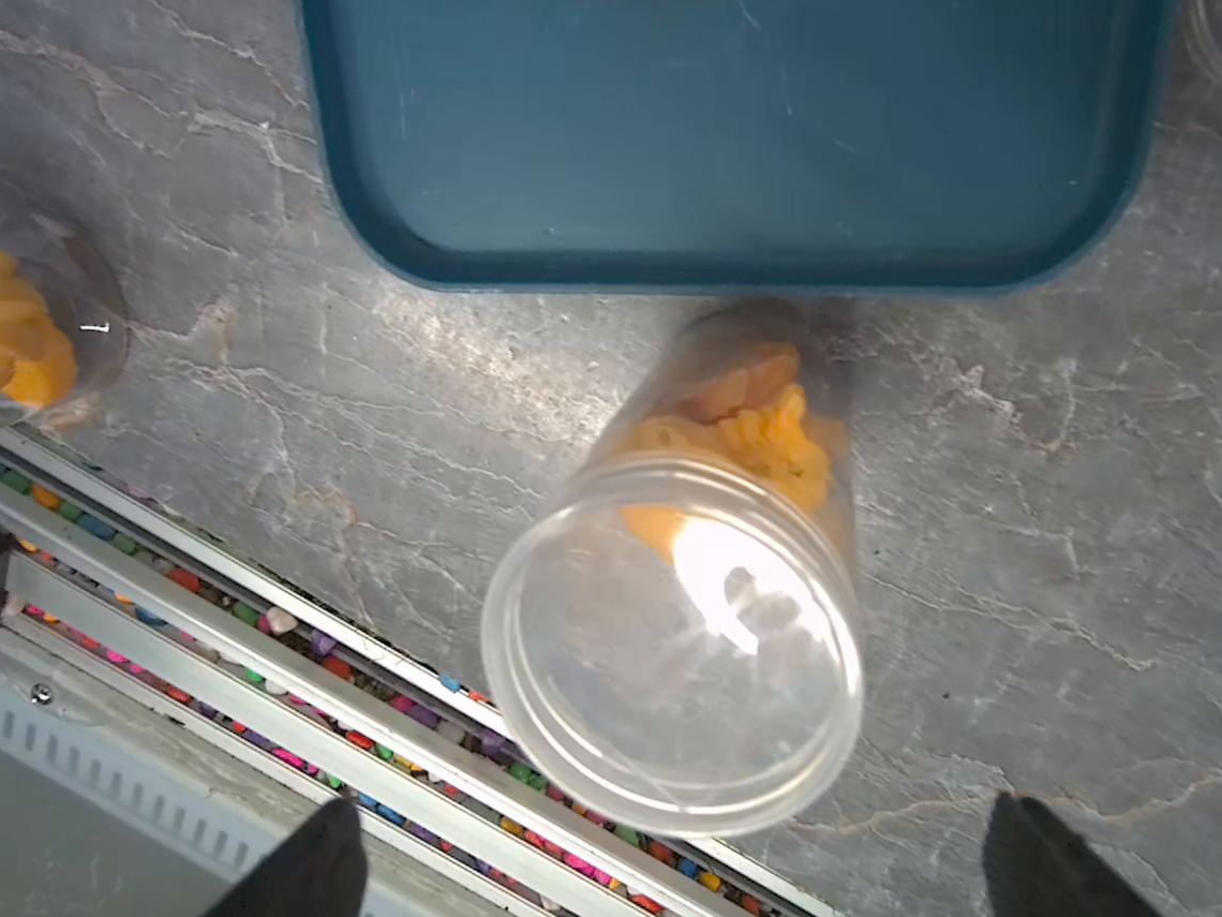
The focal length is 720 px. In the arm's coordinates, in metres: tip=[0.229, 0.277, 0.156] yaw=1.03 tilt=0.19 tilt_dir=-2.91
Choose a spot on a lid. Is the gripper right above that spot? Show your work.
Lid: pixel (693, 541)
Where the gripper would land: (740, 451)
Offset right in the image ≈ -0.003 m
Offset up in the image ≈ 0.023 m, ignoring height (the point only appears below the landing spot because of the viewpoint)
Image right, in the arm's axes = (cos(yaw), sin(yaw)) = (cos(1.03), sin(1.03)) = (0.515, 0.857)
Image up, in the arm's axes = (-sin(yaw), cos(yaw)) = (-0.857, 0.515)
Move = offset right × image right + offset up × image up = -0.003 × (0.515, 0.857) + 0.023 × (-0.857, 0.515) = (-0.021, 0.009) m
Target = tip + move = (0.229, 0.277) + (-0.021, 0.009) = (0.208, 0.286) m
Length of the move = √((-0.021)² + 0.009²) = 0.023 m
Lined up (within 0.02 m)? 0.023 ≥ 0.02, so no
